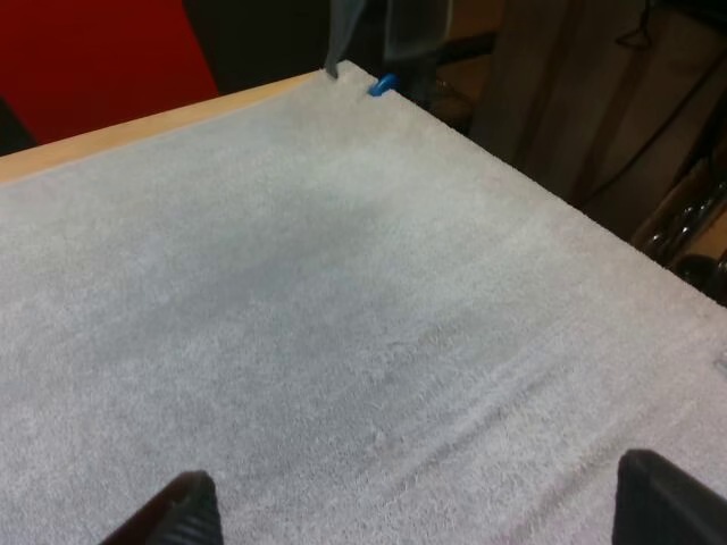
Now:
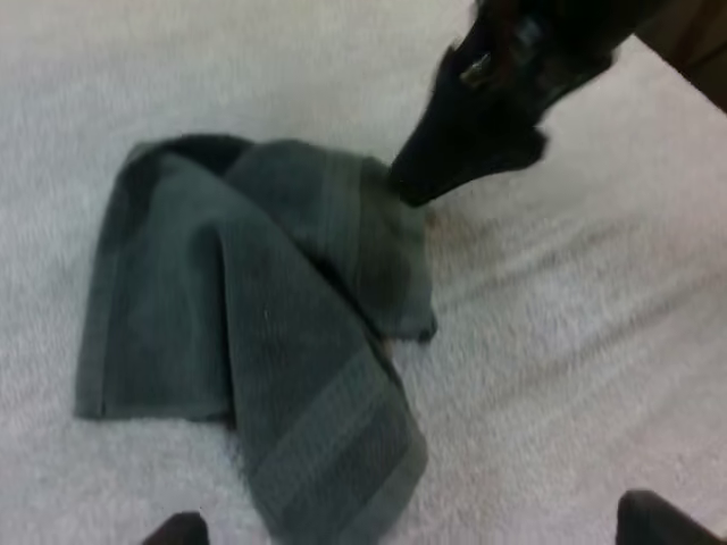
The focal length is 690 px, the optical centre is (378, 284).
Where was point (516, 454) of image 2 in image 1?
out of view
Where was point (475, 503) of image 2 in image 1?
out of view
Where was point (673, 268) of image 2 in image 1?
[612, 407]
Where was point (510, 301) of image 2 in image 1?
[465, 466]
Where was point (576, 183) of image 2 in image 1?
[508, 334]
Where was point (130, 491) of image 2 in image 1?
out of view
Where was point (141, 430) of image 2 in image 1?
out of view
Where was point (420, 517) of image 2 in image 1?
out of view
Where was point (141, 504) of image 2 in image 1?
out of view
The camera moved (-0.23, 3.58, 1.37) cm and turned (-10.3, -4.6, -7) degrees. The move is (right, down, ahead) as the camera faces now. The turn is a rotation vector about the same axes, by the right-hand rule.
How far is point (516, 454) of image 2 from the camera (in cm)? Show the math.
Match in image 1: out of view, so can't triangulate
Depth by eye ~ 41.6 cm
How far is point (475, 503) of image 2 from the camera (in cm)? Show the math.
Match in image 1: out of view, so can't triangulate
Depth by eye ~ 39.4 cm
